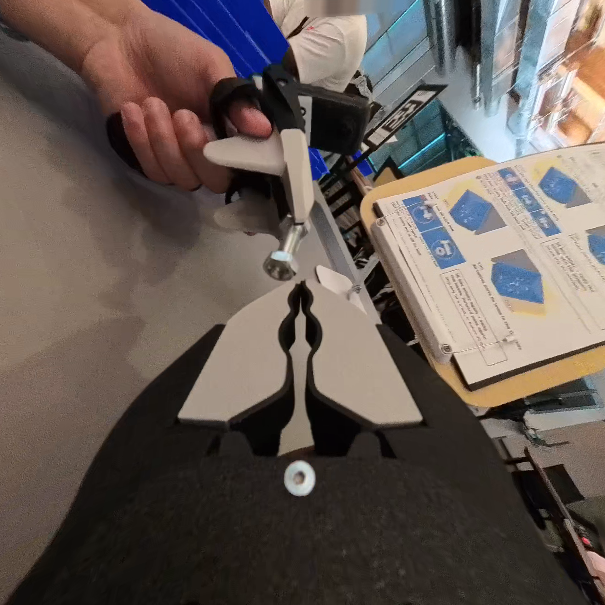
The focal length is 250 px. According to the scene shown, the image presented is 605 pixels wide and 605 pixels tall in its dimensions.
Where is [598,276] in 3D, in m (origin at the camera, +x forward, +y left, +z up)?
(0.329, -0.384, 0.034)

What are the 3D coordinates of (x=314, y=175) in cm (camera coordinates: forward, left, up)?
(40.4, -1.9, 20.2)

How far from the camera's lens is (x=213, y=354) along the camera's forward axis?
0.268 ft

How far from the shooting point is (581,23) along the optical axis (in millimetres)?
2957

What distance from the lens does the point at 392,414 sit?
0.213 ft

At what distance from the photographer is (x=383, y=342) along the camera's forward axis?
88 millimetres

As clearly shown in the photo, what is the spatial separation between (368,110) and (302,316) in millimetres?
228

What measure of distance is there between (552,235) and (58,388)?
1.753 ft

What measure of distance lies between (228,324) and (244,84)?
0.137m

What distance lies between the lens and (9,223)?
137 mm

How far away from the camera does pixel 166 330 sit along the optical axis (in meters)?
0.180

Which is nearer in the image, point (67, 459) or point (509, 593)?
point (509, 593)

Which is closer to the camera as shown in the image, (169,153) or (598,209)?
(169,153)

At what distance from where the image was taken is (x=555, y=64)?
118.18 inches

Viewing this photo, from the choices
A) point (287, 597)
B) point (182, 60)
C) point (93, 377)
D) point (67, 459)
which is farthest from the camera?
point (182, 60)

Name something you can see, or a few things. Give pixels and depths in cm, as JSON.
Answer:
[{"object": "bolt", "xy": [291, 239], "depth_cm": 14.4}, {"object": "hex nut", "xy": [279, 267], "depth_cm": 13.9}, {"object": "instruction board", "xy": [491, 262], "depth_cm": 34.5}]

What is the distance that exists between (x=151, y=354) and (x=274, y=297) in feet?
0.351

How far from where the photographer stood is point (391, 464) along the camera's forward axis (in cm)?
5.1
